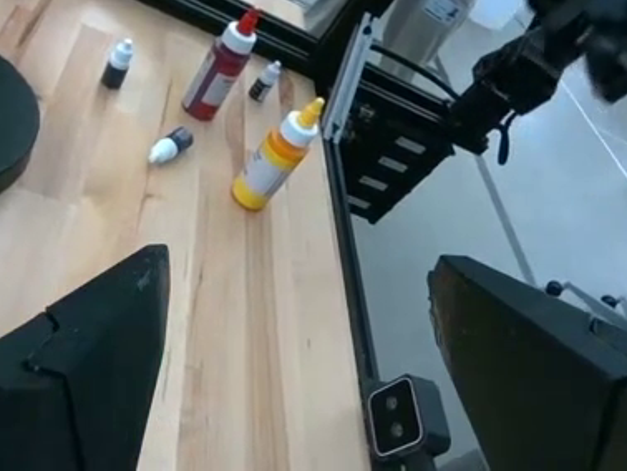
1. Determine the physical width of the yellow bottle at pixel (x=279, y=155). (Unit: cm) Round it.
~3cm
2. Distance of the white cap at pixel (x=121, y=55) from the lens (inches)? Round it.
~18in
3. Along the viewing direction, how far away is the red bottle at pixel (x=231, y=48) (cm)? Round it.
~46cm
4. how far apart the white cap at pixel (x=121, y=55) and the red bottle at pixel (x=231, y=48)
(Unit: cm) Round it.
~9cm
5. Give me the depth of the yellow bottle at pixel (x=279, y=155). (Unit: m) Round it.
~0.43m
